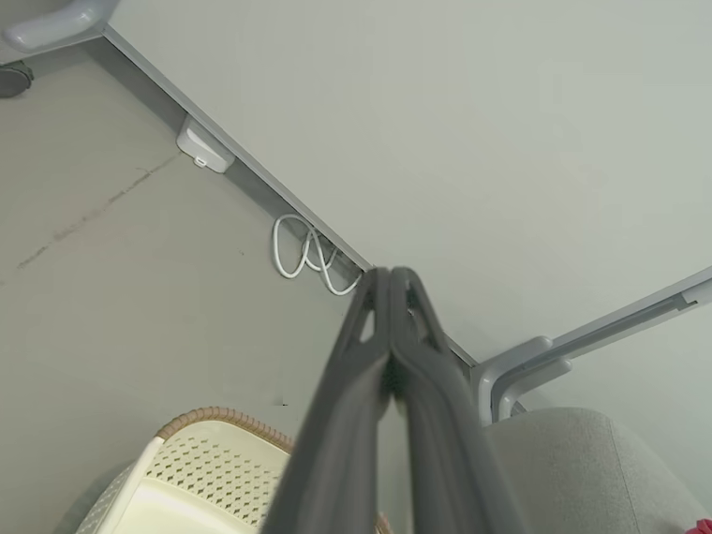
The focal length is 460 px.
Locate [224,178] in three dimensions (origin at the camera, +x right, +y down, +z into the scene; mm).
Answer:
(-231, -158, 830)

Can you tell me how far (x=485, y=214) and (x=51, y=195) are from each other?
2.039 feet

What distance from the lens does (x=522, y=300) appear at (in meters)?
0.860

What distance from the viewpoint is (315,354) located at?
772mm

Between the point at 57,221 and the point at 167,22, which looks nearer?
the point at 57,221

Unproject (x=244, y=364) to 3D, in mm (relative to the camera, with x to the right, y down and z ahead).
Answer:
(-155, 137, 666)

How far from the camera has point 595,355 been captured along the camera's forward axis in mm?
911

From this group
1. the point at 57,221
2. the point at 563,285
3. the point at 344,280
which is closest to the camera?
the point at 57,221

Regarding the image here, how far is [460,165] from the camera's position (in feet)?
2.357

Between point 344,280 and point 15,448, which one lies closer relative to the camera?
point 15,448

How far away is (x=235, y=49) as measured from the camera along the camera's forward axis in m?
0.681

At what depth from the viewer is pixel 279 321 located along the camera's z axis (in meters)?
0.757

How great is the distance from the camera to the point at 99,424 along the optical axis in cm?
50.8

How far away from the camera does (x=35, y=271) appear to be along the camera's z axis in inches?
21.12

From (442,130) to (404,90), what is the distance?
0.085m

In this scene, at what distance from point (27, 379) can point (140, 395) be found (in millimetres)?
112

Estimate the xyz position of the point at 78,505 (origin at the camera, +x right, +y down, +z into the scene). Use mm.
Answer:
(-262, 226, 459)

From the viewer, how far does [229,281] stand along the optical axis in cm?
72.5

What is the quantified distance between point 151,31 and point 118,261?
1.159 feet

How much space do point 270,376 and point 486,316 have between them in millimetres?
443

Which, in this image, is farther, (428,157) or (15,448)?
(428,157)

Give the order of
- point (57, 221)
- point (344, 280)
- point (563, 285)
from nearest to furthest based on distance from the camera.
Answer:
point (57, 221)
point (563, 285)
point (344, 280)

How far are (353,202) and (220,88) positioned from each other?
277mm
